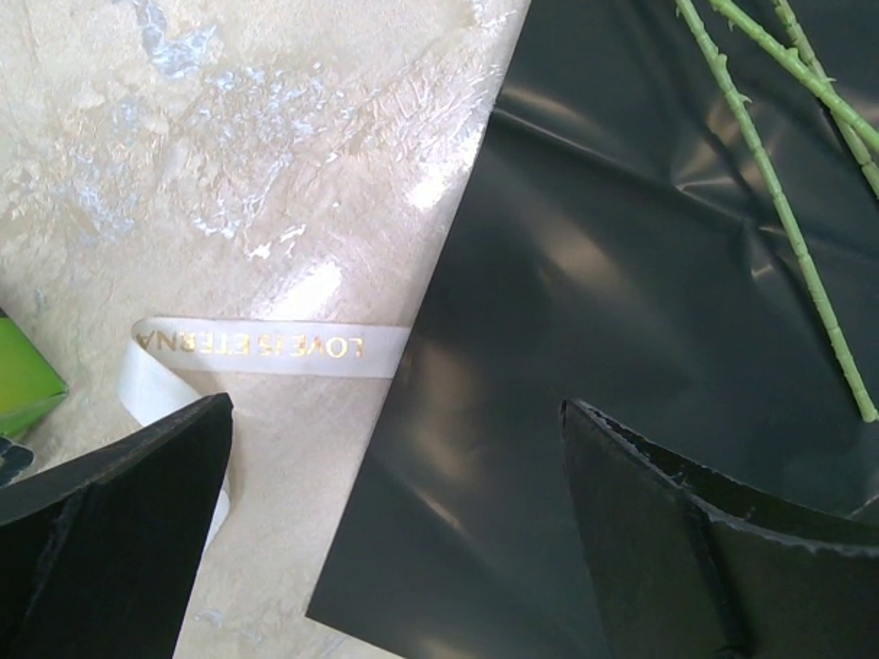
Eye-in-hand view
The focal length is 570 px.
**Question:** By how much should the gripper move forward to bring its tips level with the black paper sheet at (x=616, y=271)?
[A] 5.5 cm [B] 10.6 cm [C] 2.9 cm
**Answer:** [B] 10.6 cm

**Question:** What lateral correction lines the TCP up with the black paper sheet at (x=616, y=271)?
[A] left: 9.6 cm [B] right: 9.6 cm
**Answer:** [B] right: 9.6 cm

